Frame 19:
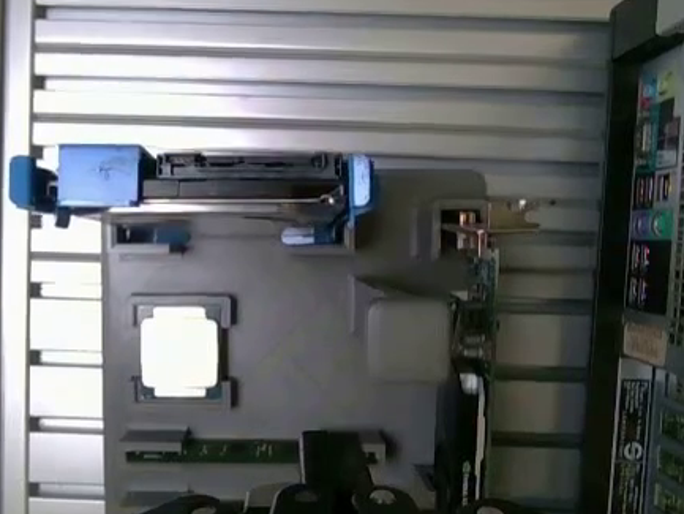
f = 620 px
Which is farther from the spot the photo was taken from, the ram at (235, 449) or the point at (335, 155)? the ram at (235, 449)
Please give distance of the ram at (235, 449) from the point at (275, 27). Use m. 0.241 metres
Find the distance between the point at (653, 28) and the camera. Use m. 0.314 metres
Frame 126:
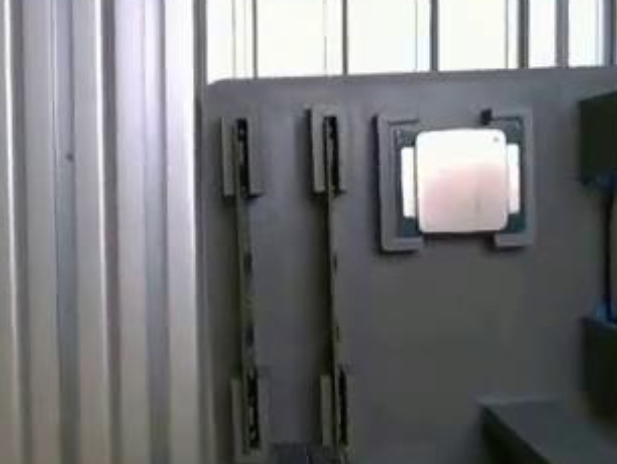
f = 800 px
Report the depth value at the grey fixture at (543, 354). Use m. 0.352 metres
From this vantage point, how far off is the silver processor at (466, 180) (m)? 0.333 metres
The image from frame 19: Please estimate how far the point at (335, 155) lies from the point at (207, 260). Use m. 0.163 metres
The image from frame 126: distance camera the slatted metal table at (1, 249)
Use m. 0.340 metres
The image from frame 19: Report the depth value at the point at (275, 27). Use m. 0.358 metres
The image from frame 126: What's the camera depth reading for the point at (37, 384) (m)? 0.342 metres
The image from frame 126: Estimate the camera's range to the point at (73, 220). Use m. 0.346 metres
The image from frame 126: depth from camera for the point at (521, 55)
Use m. 0.359 metres
